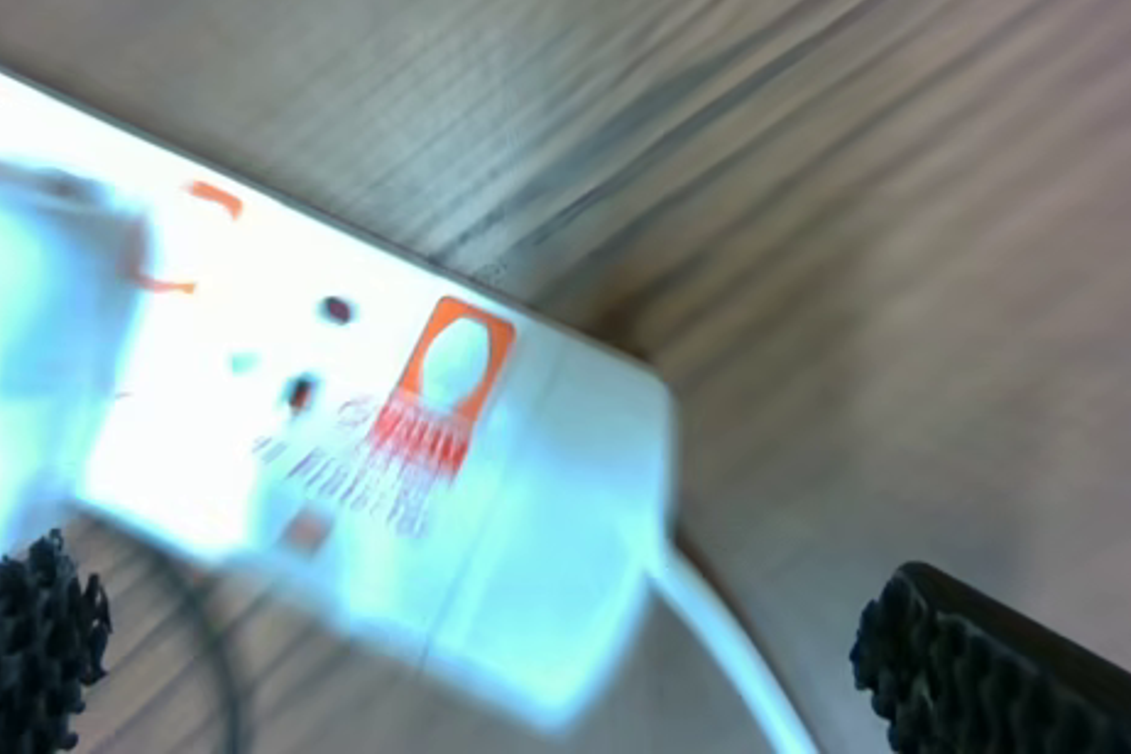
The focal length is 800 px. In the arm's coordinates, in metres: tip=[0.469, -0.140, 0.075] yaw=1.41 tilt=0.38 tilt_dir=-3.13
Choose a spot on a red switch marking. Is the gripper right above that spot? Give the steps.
Red switch marking: at (446, 383)
Going straight down, the gripper lands at: (521, 475)
Gap right in the image: about -0.015 m
Gap up in the image: about 0.017 m
Image right, in the arm's axes = (cos(yaw), sin(yaw)) = (cos(1.41), sin(1.41)) = (0.160, 0.987)
Image up, in the arm's axes = (-sin(yaw), cos(yaw)) = (-0.987, 0.160)
Move = gap right * image right + gap up * image up = -0.015 * (0.160, 0.987) + 0.017 * (-0.987, 0.160) = (-0.019, -0.012) m
Goal = tip + move = (0.469, -0.140) + (-0.019, -0.012) = (0.450, -0.152) m
Length of the move = sqrt((-0.019)^2 + (-0.012)^2) = 0.022 m
Lined up (within 0.02 m)? 0.022 >= 0.02, so no
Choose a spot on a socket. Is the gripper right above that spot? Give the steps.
Socket: at (253, 402)
Going straight down, the gripper lands at: (521, 475)
Gap right in the image: about -0.053 m
Gap up in the image: about 0.013 m
Image right, in the arm's axes = (cos(yaw), sin(yaw)) = (cos(1.41), sin(1.41)) = (0.160, 0.987)
Image up, in the arm's axes = (-sin(yaw), cos(yaw)) = (-0.987, 0.160)
Move = gap right * image right + gap up * image up = -0.053 * (0.160, 0.987) + 0.013 * (-0.987, 0.160) = (-0.021, -0.050) m
Goal = tip + move = (0.469, -0.140) + (-0.021, -0.050) = (0.448, -0.190) m
Length of the move = sqrt((-0.021)^2 + (-0.050)^2) = 0.054 m
Lined up (within 0.02 m)? 0.054 >= 0.02, so no
